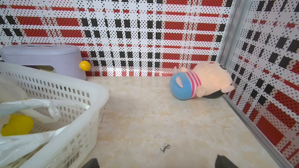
> How far in the gripper's pointing direction does the lilac box seen at (44, 57) lie beyond the fingertips?
around 284 mm
> Which way should the end effector shift to line up with the lilac box seen at (44, 57), left or right?
left
> How far to go forward till I'm level with the banana seen at (18, 124)?
around 93 mm
> Please say distance from gripper finger tip until the pink plush seen at (201, 80).
around 286 mm
